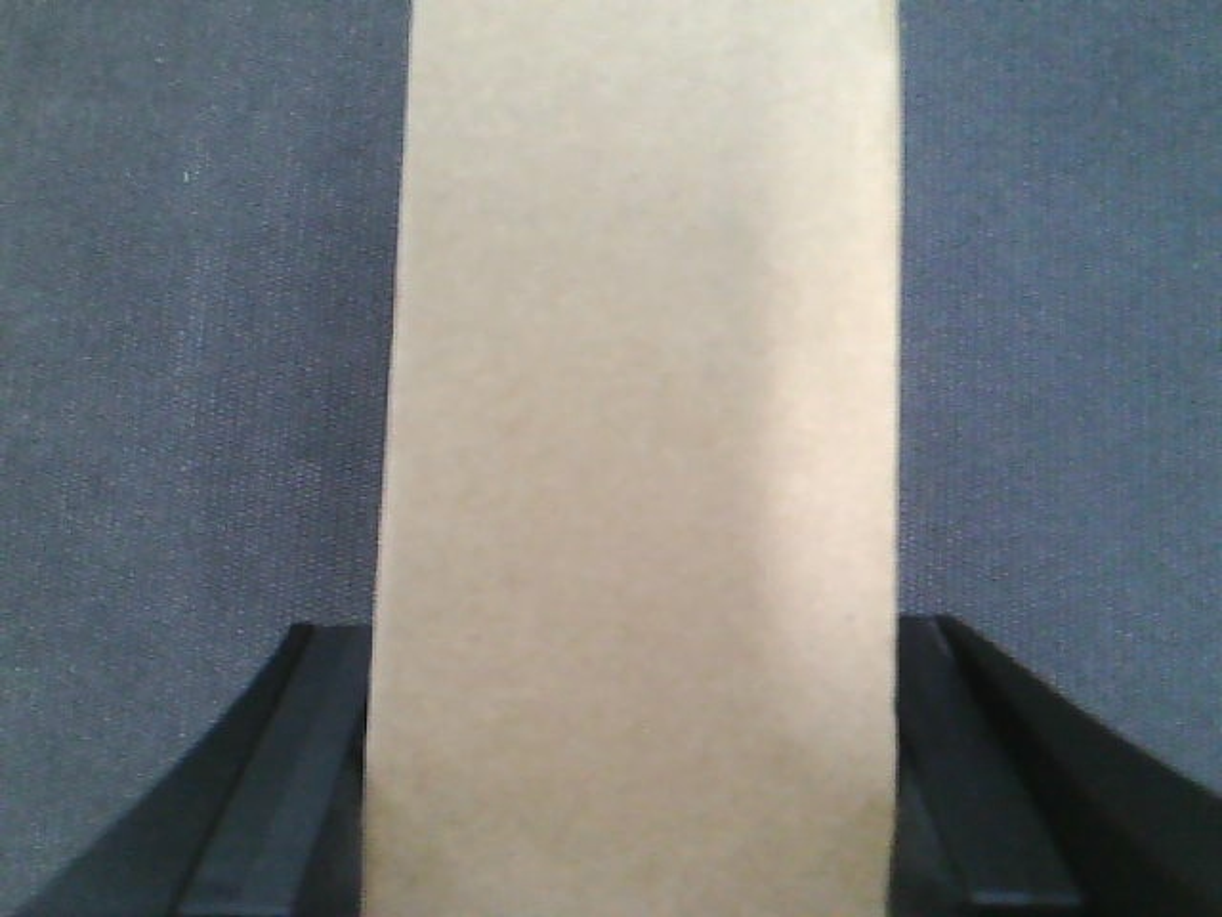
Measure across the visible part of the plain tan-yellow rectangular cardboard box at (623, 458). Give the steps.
Real size ≈ 4.7 cm
Endpoints: (388, 456), (894, 461)
Size in pixels = √((894 - 388)² + (461 - 456)²) = 506 px
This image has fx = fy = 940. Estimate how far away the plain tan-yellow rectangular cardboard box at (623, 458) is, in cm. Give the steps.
Distance = focal length · real size / size in pixels = 940 · 4.7 / 506 = 8.7 cm
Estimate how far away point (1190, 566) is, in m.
0.248
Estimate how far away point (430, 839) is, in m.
0.083
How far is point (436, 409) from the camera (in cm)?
8.7
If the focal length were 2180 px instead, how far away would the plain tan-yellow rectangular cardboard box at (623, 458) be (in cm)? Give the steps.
Distance = focal length · real size / size in pixels = 2180 · 4.7 / 506 = 20.2 cm
